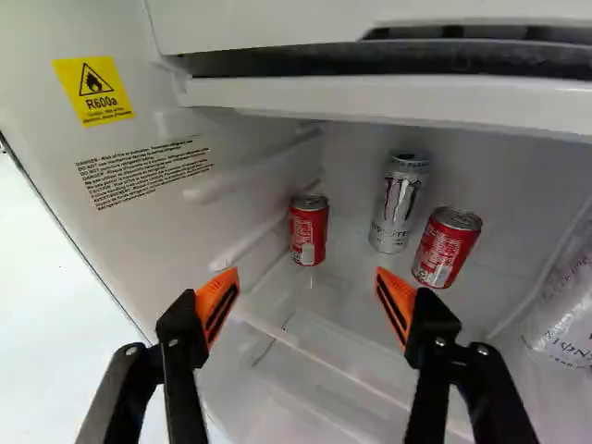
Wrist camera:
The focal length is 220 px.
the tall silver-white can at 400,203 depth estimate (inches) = 12.2
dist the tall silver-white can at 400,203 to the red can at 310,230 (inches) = 5.2
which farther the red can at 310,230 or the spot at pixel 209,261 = red can at 310,230
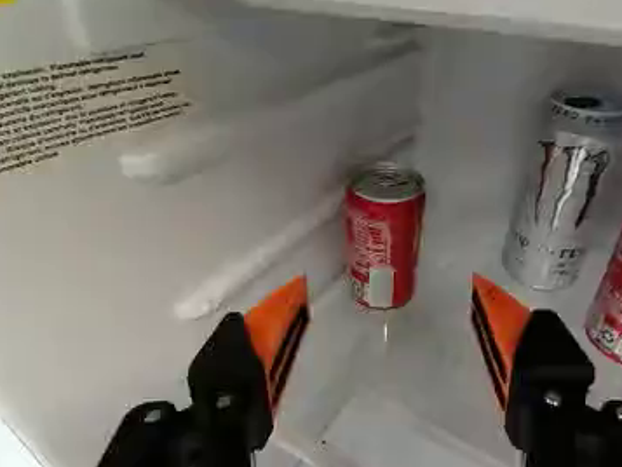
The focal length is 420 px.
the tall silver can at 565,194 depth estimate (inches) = 10.5
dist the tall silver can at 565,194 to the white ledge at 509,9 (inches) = 9.0
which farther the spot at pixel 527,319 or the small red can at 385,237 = small red can at 385,237
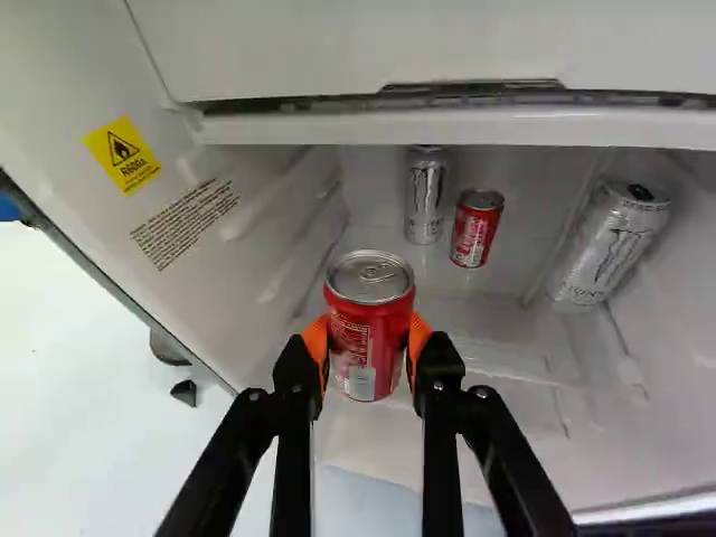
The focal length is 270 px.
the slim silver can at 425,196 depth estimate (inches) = 14.8
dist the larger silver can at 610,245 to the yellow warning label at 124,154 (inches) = 15.2
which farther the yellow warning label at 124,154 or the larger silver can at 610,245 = larger silver can
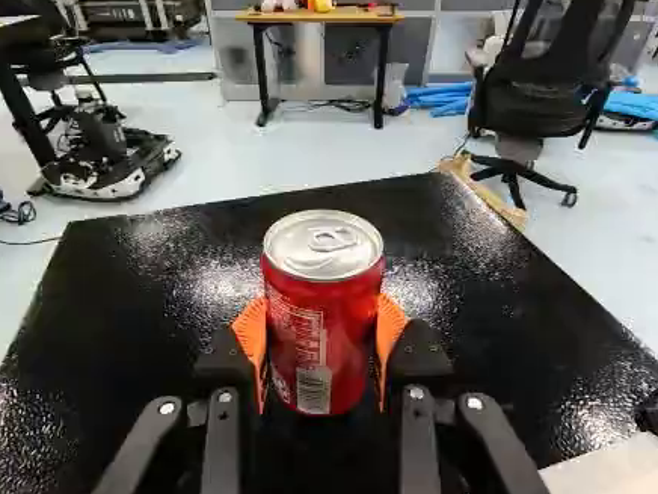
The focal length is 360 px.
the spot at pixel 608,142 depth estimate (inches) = 98.4
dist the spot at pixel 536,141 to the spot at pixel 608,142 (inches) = 45.3
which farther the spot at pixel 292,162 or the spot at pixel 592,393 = spot at pixel 292,162
